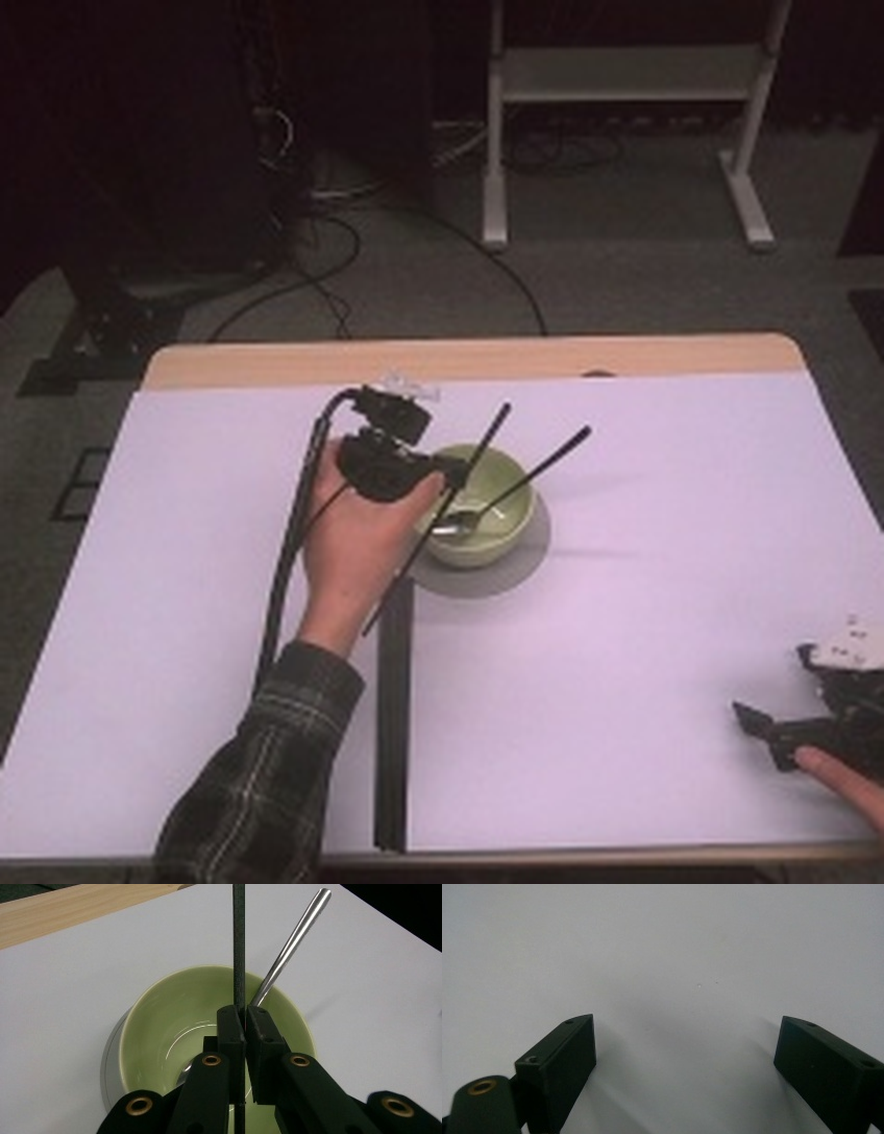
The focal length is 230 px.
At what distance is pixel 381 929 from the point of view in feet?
1.17

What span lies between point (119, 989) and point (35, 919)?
0.523 feet

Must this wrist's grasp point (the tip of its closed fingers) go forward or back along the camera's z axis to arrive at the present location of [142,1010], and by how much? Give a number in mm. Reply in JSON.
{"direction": "forward", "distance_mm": 34}

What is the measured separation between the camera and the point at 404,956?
0.33m

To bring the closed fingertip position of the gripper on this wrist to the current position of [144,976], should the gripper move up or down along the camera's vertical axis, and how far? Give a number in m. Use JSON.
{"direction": "up", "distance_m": 0.040}

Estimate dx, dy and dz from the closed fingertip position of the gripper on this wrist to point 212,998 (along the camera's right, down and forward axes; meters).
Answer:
(-0.017, -0.015, 0.072)

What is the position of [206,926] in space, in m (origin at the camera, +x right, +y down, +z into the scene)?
(-0.016, -0.104, 0.286)

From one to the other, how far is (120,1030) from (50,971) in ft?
0.32

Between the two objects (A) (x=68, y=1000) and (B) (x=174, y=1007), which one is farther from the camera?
(A) (x=68, y=1000)

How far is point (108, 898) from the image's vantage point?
12.13 inches

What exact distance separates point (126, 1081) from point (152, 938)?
187 mm

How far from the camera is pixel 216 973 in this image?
0.17 metres

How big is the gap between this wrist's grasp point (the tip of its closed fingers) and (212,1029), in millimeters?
90

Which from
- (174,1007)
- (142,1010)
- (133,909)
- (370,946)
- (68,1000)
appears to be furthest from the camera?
(370,946)

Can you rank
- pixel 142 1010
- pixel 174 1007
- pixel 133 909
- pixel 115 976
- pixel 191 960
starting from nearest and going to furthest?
pixel 142 1010, pixel 174 1007, pixel 115 976, pixel 191 960, pixel 133 909

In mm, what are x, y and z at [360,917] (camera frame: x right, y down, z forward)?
(225, -146, 359)

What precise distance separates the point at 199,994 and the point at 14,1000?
166 millimetres

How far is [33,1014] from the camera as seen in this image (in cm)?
19.4

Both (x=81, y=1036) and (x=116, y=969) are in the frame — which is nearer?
(x=81, y=1036)

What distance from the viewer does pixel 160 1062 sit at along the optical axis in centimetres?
17.9

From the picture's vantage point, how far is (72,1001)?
207mm

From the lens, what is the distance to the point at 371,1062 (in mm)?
232

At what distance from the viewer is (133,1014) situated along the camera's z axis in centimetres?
13.8

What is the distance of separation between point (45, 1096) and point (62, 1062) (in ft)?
0.09

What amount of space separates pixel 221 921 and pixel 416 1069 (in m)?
0.28

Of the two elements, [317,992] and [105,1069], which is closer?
[105,1069]

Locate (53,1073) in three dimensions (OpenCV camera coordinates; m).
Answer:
(-0.130, 0.051, 0.175)
